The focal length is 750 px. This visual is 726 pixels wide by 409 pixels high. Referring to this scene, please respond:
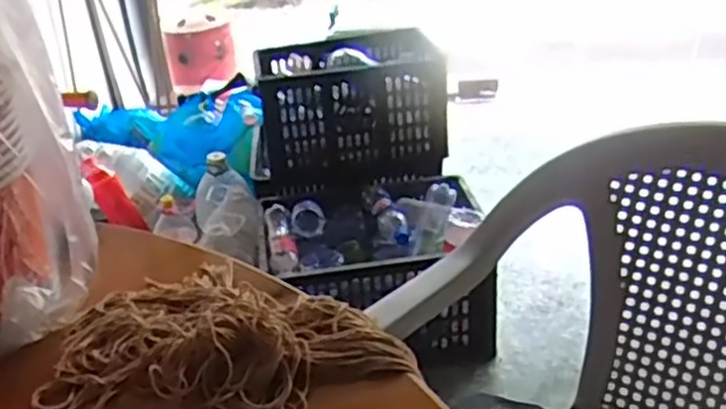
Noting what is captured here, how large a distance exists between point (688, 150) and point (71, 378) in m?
0.661

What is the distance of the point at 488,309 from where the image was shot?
1633 millimetres

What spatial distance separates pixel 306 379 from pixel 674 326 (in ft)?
1.797

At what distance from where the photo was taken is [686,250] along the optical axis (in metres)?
0.872

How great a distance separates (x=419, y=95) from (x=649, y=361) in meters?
1.069

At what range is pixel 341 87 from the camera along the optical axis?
1696 mm

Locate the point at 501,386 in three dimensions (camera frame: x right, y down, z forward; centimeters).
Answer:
(29.3, 38.6, 159.1)

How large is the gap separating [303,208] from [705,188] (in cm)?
92.7

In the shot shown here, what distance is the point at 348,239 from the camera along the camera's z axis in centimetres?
173.7

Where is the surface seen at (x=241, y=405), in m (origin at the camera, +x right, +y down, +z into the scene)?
(-0.082, 0.136, 0.499)

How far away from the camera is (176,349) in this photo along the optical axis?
524 millimetres

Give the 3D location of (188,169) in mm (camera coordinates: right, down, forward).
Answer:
(-497, -99, 2119)

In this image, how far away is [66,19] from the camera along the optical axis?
2371 mm

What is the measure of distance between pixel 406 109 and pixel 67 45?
1.252m

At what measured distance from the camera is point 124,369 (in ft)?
1.741

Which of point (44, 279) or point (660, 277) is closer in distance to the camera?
point (44, 279)

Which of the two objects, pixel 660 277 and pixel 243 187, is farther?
pixel 243 187

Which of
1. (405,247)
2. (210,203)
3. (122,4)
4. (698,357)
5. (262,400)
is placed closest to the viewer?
(262,400)

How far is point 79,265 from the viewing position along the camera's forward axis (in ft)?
1.930

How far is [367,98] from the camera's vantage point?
1.708m

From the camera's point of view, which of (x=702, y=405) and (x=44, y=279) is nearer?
(x=44, y=279)

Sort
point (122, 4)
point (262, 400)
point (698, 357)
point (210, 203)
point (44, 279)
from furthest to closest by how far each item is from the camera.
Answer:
point (122, 4) → point (210, 203) → point (698, 357) → point (44, 279) → point (262, 400)

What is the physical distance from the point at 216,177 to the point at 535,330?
84.4cm
